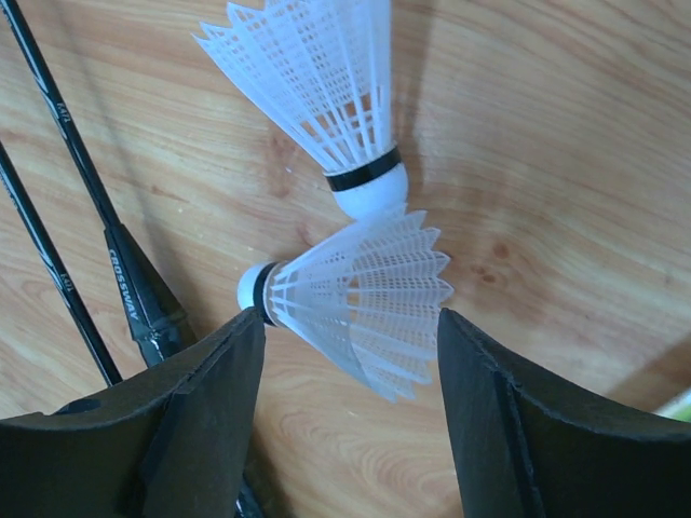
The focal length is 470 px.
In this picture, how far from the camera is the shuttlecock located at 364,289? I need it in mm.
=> 161
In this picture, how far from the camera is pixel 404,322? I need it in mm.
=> 165
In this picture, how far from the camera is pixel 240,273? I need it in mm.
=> 210
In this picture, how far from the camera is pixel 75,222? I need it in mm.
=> 241
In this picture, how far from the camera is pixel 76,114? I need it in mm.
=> 221
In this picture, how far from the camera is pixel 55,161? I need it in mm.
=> 234
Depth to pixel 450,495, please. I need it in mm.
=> 200
